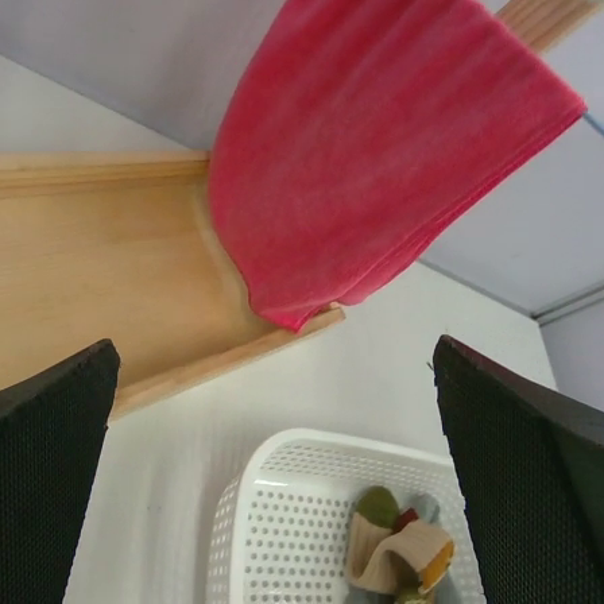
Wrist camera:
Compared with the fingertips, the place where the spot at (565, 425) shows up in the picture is lower.
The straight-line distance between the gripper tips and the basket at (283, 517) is 0.402 m.
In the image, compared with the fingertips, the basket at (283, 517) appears lower.
